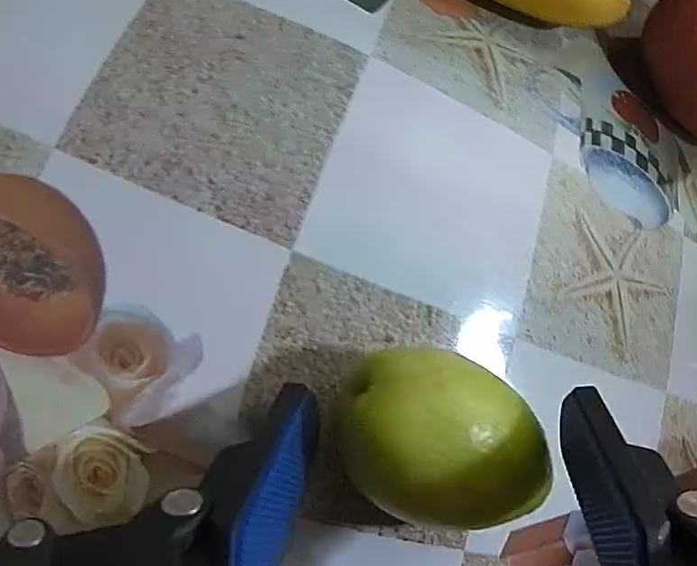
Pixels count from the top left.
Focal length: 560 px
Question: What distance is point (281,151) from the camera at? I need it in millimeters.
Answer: 142

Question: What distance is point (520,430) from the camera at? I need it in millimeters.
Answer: 109

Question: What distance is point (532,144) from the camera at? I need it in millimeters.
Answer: 168

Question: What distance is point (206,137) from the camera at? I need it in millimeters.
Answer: 136

